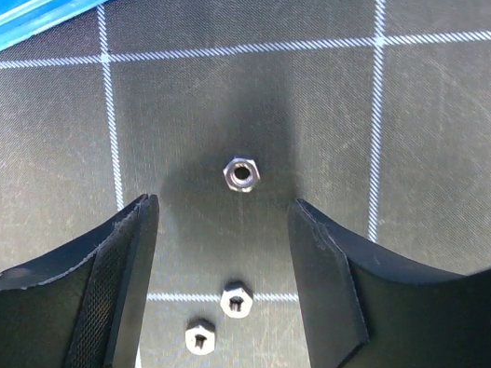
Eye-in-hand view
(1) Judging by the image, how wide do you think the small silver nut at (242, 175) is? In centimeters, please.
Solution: 1.6cm
